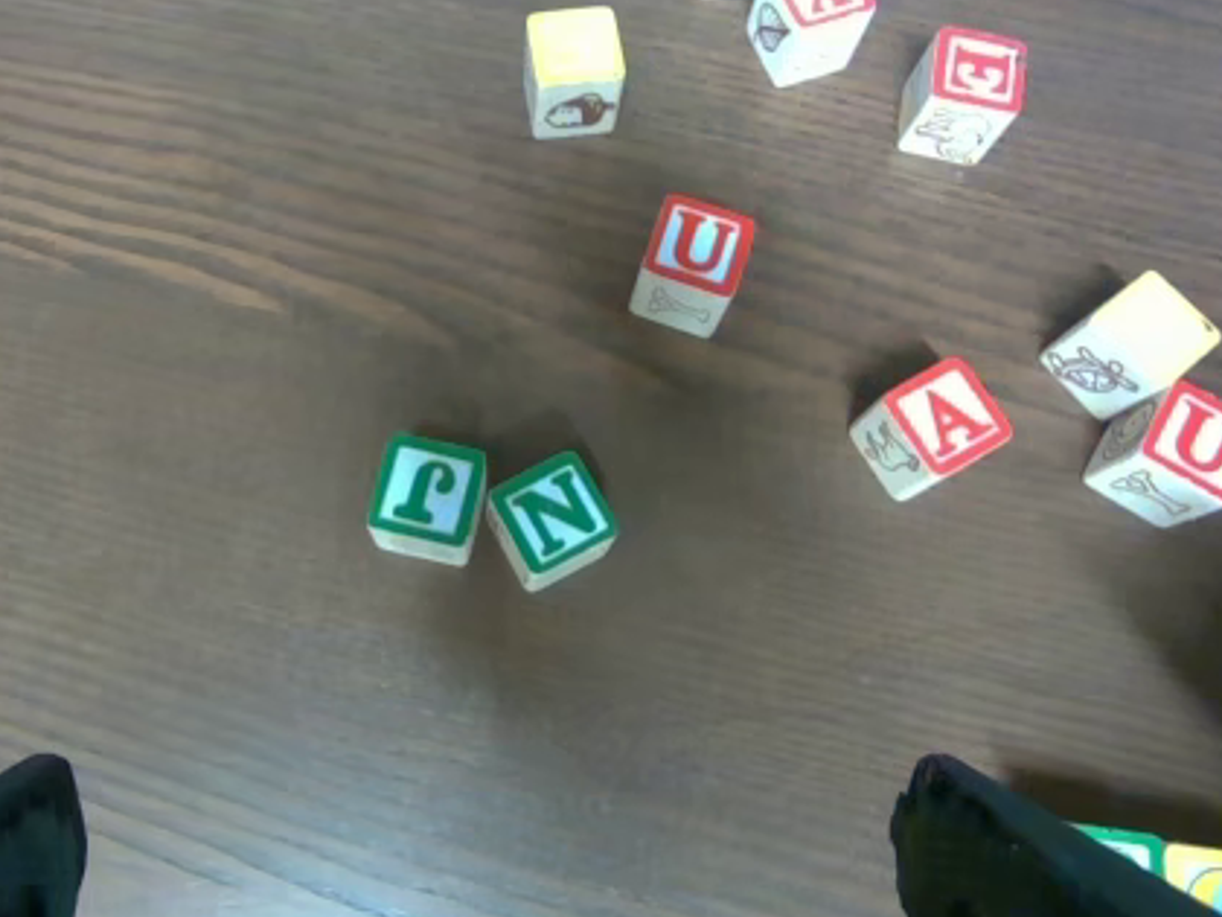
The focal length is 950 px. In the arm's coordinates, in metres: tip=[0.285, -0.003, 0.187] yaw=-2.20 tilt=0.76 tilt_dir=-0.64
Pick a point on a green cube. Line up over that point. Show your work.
Green cube: at (548, 510)
Going straight down, the gripper lands at: (465, 792)
Error right in the image ~ 0.022 m
Error up in the image ~ 0.078 m
Image right, in the arm's axes = (cos(yaw), sin(yaw)) = (cos(-2.20), sin(-2.20)) = (-0.589, -0.808)
Image up, in the arm's axes = (-sin(yaw), cos(yaw)) = (0.808, -0.589)
Move = error right * image right + error up * image up = 0.022 * (-0.589, -0.808) + 0.078 * (0.808, -0.589) = (0.050, -0.064) m
Target = tip + move = (0.285, -0.003) + (0.050, -0.064) = (0.335, -0.067) m
Length of the move = sqrt(0.050**2 + (-0.064)**2) = 0.081 m
Already lined up (within 0.02 m)? 0.081 >= 0.02, so no
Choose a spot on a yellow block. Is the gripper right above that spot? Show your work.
Yellow block: at (574, 45)
Going straight down, the gripper lands at: (465, 792)
Error right in the image ~ 0.033 m
Error up in the image ~ 0.240 m
Image right, in the arm's axes = (cos(yaw), sin(yaw)) = (cos(-2.20), sin(-2.20)) = (-0.589, -0.808)
Image up, in the arm's axes = (-sin(yaw), cos(yaw)) = (0.808, -0.589)
Move = error right * image right + error up * image up = 0.033 * (-0.589, -0.808) + 0.240 * (0.808, -0.589) = (0.174, -0.168) m
Target = tip + move = (0.285, -0.003) + (0.174, -0.168) = (0.459, -0.171) m
Length of the move = sqrt(0.174**2 + (-0.168)**2) = 0.242 m
Lined up (within 0.02 m)? 0.242 >= 0.02, so no
